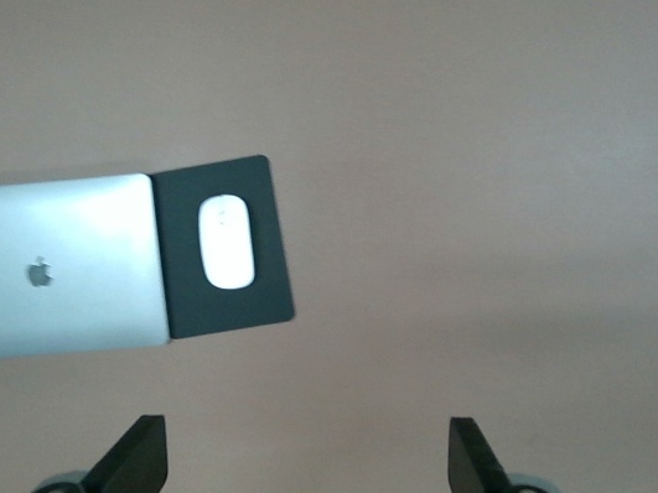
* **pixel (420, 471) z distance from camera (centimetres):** 61.0
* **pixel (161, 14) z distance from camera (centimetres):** 58.6
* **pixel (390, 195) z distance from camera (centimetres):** 59.2
